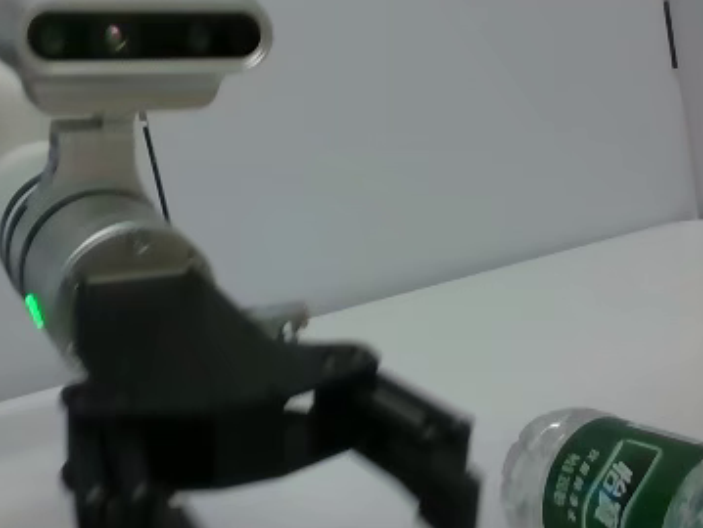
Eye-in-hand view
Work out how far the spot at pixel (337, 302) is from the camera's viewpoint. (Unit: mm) 890 millimetres.
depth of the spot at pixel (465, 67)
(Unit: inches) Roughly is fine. 34 inches.
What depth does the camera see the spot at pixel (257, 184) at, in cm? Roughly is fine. 86 centimetres.
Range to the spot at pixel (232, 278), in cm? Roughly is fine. 87 centimetres.
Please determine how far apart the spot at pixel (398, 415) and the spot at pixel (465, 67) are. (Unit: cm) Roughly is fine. 57 centimetres.
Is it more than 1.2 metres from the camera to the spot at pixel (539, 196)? No.
